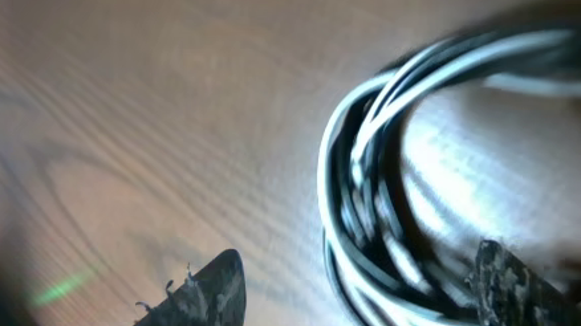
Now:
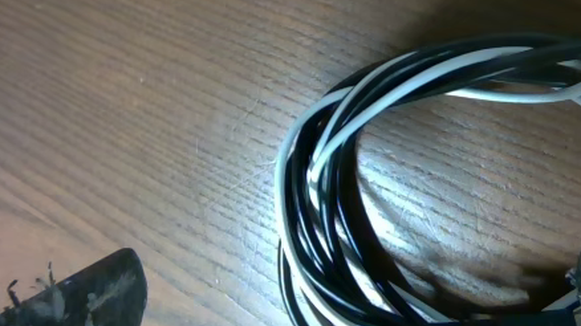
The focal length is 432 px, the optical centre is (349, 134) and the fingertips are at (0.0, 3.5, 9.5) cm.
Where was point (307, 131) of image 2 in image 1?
[353, 112]
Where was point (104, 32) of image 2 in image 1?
[184, 16]
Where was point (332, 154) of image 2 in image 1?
[374, 135]
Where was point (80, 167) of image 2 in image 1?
[162, 136]
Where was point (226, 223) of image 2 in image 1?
[282, 192]
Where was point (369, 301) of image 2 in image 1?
[404, 277]
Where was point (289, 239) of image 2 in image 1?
[332, 214]
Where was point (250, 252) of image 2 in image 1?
[302, 221]
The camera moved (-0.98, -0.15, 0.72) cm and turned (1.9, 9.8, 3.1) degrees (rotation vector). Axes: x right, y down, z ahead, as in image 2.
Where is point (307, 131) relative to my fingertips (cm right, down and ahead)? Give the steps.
Same point in image 1: (353, 112)
Lens distortion: small
Without the rotation = (353, 112) rotated by (-1.9, -9.8, -3.1) degrees = (278, 128)
Disparity in x = 278 - 307 = -29 px
Pixels from centre = 278 - 349 = -71 px
Depth = (focal length · move right - pixels from centre · move ahead) / disparity = (432 · (-0.98) - (-71) · 0.72) / (-29) = (-423.36 - (-51.12)) / (-29) = -372.24 / (-29) = 12.8 cm
Right of the camera = (x - centre x) · depth / focal length = (307 - 349) · 12.8 / 432 = -1.2 cm
Down from the camera = (y - centre y) · depth / focal length = (131 - 134) · 12.8 / 432 = -0.1 cm
From the fingertips = (right, down, depth) - fingertips = (-1.2, -0.1, 12.8) - (0.0, 3.5, 9.5) = (-1.2, -3.6, 3.3) cm
Between the fingers? no
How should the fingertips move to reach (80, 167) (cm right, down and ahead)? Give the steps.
Same point in image 1: (162, 136)
Lens distortion: small, but the parallax is too slight for a reliable depth
Estimated depth ≈ 18.7 cm
Right of the camera ≈ -11.8 cm
Down from the camera ≈ 1.4 cm
From the fingertips = (right, down, depth) - fingertips = (-11.8, 1.4, 18.7) - (0.0, 3.5, 9.5) = (-11.8, -2.1, 9.2) cm
Between the fingers? no
